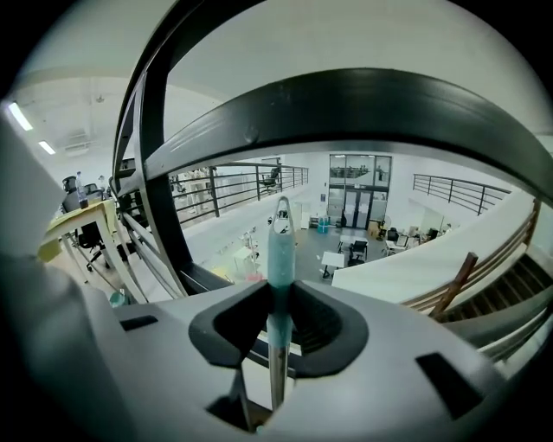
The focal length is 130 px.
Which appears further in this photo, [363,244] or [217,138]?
[363,244]

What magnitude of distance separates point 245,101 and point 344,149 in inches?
2.22

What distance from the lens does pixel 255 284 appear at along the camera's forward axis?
0.098 metres

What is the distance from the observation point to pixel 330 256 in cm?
404.8

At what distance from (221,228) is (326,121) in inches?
82.09

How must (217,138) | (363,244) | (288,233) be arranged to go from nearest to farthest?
(217,138), (288,233), (363,244)

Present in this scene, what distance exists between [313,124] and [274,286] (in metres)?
0.106

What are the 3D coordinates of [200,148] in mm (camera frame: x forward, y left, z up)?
(67, 46, 44)

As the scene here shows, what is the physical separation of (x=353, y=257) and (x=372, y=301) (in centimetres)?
507.0

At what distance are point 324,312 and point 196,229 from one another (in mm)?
1973

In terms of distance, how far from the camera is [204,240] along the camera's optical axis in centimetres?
166.5

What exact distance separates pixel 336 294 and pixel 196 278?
0.643 ft

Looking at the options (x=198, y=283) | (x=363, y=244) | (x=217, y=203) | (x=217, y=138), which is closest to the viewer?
(x=217, y=138)

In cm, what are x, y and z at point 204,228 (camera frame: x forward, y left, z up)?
(170.8, 100.7, -11.2)

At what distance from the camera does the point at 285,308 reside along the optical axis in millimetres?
101

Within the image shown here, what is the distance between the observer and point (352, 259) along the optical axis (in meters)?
4.057

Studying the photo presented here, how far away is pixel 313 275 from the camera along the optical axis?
155.07 inches

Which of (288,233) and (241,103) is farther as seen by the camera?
(288,233)

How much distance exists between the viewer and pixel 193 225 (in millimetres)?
1797

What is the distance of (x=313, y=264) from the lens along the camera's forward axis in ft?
14.335

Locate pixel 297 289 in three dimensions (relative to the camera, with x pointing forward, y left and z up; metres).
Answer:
(0.095, -0.016, -0.053)

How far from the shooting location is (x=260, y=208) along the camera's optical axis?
9.314 ft
